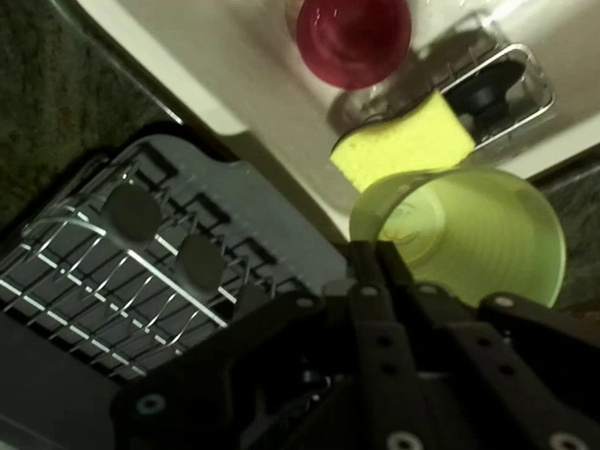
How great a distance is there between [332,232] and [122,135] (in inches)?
8.66

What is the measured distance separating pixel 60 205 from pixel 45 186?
0.132 meters

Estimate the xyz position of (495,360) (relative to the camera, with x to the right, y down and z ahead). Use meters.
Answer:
(0.039, 0.027, 0.092)

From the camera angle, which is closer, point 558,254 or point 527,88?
point 558,254

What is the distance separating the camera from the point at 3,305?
530mm

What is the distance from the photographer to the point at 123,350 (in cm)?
56.6

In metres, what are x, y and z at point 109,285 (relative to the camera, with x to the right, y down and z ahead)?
(-0.203, 0.064, 0.482)

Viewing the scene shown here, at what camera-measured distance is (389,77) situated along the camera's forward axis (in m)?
0.552

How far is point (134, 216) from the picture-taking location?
30.2 centimetres

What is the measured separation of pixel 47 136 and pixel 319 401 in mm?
422

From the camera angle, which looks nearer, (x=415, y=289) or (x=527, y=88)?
(x=415, y=289)

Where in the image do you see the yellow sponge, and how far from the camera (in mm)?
[408, 144], 427 mm

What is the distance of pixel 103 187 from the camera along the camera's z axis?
39.5 cm

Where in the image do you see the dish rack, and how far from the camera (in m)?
[247, 197], 0.396 m

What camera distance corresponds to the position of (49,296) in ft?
1.674

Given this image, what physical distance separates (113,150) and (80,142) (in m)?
0.031

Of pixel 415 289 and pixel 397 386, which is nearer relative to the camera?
pixel 397 386

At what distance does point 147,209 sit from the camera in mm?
316

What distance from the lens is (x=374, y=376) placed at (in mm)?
87
